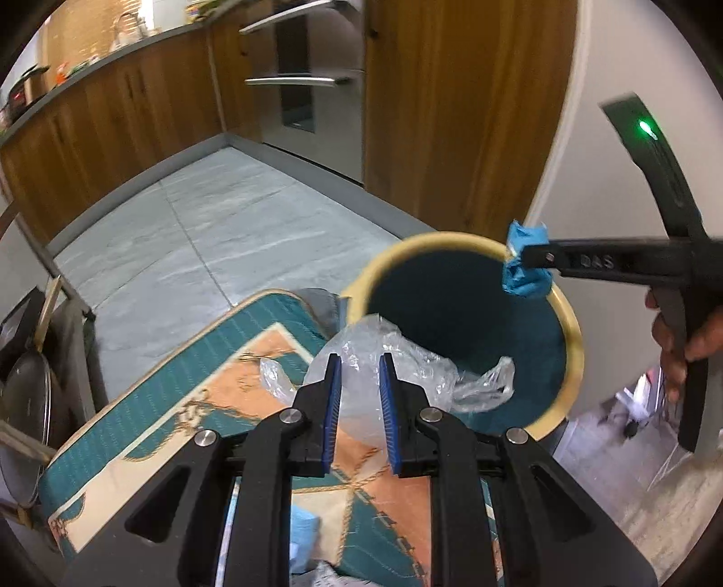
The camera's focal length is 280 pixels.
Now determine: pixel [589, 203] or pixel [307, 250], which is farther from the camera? pixel [307, 250]
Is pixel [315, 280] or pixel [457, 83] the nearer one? pixel [457, 83]
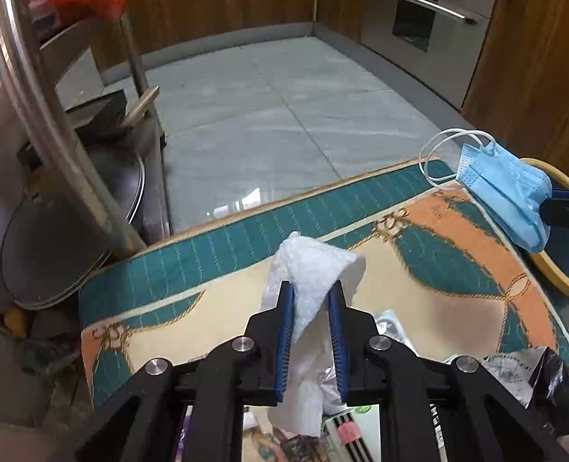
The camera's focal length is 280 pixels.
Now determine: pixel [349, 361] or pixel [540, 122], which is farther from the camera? pixel [540, 122]
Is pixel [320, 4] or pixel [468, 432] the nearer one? pixel [468, 432]
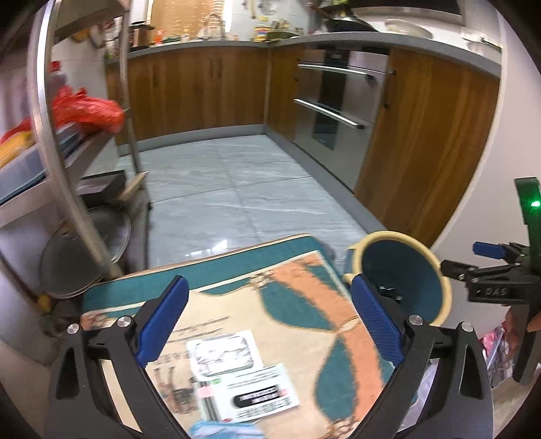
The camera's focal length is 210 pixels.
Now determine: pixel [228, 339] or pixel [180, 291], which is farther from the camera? pixel [228, 339]
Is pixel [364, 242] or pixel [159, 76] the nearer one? pixel [364, 242]
